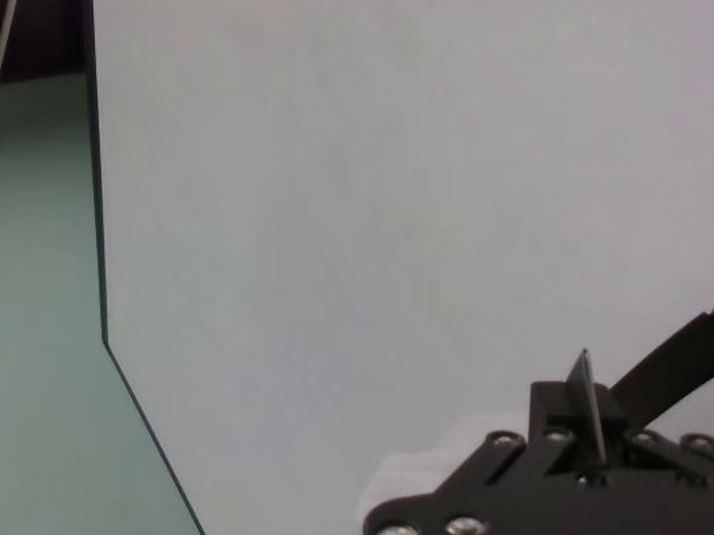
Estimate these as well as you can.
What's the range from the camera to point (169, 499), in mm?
1606 mm

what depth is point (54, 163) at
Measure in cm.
198 cm

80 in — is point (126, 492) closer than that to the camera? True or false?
true

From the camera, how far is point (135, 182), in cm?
69 cm

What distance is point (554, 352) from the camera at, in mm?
287 mm

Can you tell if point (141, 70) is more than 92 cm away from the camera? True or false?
false

